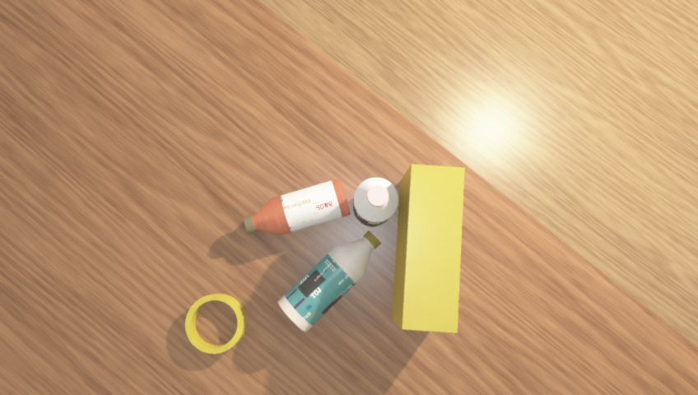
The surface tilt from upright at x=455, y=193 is 90°.
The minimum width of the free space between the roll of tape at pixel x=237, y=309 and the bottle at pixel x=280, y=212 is 109 mm.
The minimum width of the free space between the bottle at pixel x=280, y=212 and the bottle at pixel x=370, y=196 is 7 mm.
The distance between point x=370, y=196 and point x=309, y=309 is 213 mm.
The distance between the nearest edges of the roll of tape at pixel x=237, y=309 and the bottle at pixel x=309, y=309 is 64 mm.
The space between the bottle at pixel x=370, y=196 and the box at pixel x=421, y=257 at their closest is 11 mm.
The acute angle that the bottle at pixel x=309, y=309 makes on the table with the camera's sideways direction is 44°.
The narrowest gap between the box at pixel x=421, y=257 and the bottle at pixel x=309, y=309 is 28 mm.
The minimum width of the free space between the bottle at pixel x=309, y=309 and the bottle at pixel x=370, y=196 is 9 mm.
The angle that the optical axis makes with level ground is 83°.
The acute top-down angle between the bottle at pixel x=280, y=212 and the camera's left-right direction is 17°.
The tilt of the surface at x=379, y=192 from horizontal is 0°.
